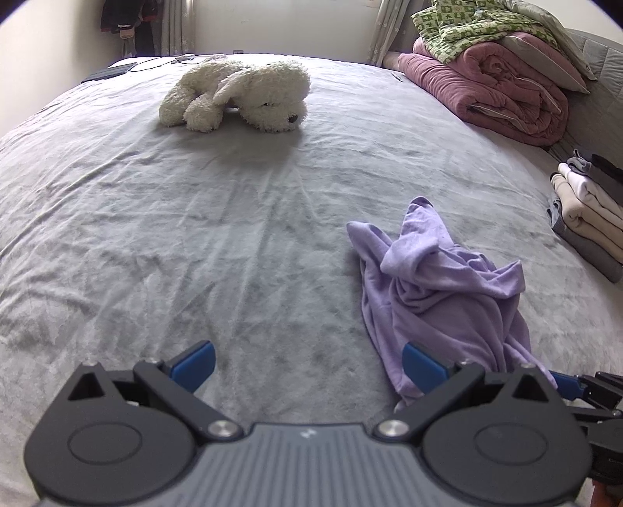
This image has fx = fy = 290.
Operator: What's the camera's distance to the spot at pixel x=460, y=396?
Robot: 2.7 inches, roughly.
Operator: What's the camera's distance to the spot at pixel x=426, y=98?
Robot: 31.2 inches, roughly.
Operator: What's the camera's distance to the spot at pixel x=517, y=337?
Robot: 7.6 inches, roughly.
Operator: What's the camera's distance to the spot at pixel x=123, y=220?
Robot: 10.3 inches, roughly.
